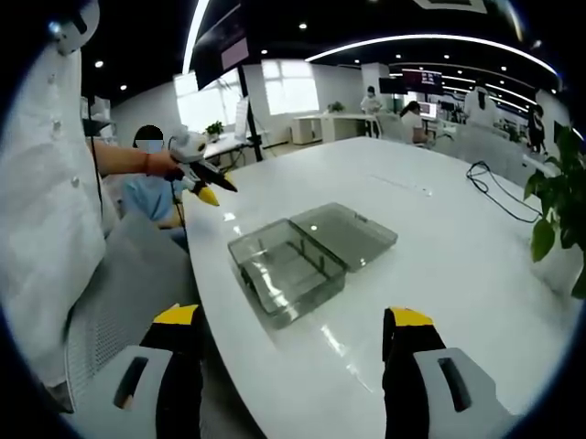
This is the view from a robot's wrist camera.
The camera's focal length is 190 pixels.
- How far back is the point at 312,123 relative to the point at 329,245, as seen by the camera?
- ~4.242 m
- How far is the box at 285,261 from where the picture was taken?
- ~0.321 m
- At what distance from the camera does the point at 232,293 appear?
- ~0.276 m
